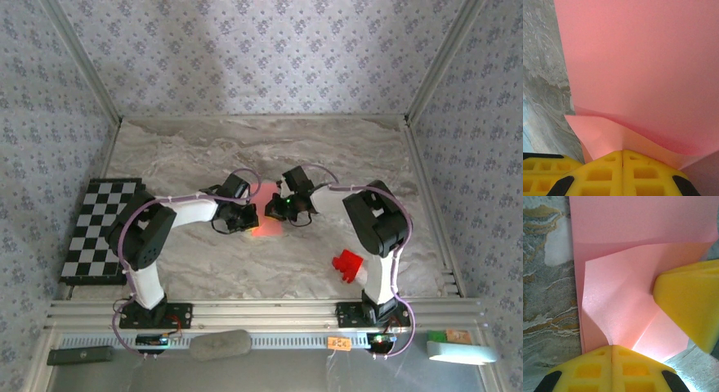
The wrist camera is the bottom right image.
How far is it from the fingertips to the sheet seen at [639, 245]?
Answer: Roughly 2.5 inches.
